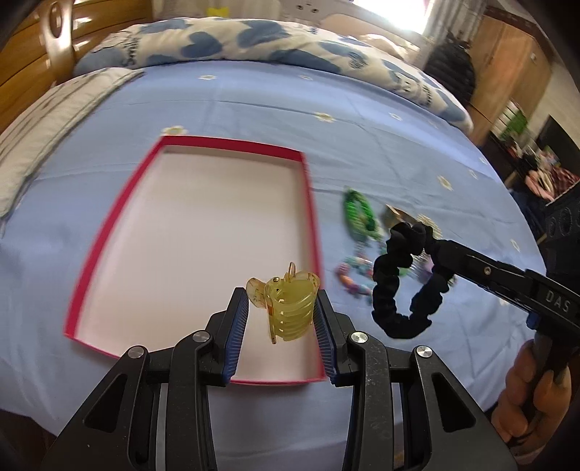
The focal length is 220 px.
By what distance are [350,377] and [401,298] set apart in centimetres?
19.3

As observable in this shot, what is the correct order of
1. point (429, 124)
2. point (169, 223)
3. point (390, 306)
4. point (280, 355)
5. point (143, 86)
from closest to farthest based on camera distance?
1. point (390, 306)
2. point (280, 355)
3. point (169, 223)
4. point (143, 86)
5. point (429, 124)

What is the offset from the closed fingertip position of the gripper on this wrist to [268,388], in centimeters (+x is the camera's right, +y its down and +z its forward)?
(-0.9, 8.3, 1.6)

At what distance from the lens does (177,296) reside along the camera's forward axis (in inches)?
7.00

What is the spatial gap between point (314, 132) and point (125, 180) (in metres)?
0.33

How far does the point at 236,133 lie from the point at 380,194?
255 millimetres

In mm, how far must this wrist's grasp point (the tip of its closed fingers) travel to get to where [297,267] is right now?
92

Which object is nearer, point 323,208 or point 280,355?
point 280,355

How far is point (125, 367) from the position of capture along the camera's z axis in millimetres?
55

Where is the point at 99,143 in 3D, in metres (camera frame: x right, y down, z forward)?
(-0.323, -0.171, 0.274)

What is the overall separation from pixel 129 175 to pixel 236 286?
215 millimetres

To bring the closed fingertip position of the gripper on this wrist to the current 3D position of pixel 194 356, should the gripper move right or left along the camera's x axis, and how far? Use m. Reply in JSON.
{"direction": "left", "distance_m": 0.030}

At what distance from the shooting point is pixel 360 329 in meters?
0.19

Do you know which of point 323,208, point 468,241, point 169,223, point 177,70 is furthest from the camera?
point 177,70

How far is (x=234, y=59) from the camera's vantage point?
61.0cm

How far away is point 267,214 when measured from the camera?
25.4 cm

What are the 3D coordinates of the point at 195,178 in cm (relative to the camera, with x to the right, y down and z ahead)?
(-10.9, -7.7, 26.5)

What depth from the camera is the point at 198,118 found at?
0.35m

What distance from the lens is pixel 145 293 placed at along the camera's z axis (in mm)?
170

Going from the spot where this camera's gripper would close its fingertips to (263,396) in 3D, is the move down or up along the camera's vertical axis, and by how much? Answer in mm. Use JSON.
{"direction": "down", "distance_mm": 88}

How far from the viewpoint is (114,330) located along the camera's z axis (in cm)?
14.2

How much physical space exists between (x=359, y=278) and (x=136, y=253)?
0.764 feet

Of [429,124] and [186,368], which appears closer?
[186,368]

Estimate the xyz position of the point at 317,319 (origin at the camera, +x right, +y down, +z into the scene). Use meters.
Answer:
(0.018, 0.039, 0.103)

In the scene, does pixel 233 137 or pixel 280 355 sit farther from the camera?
pixel 233 137

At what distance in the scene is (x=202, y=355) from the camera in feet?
0.24
